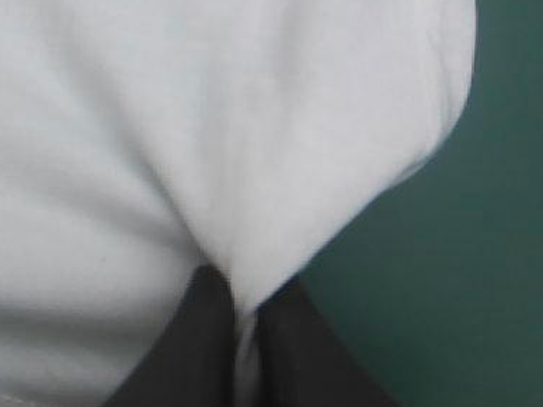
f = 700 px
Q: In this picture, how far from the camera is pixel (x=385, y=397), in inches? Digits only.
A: 3.2
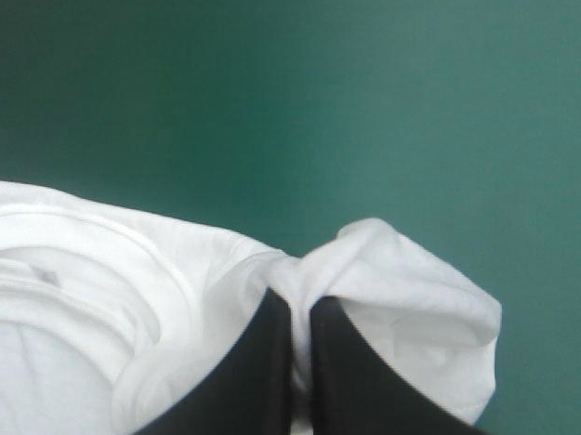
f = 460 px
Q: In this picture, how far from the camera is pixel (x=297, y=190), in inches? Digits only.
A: 9.6
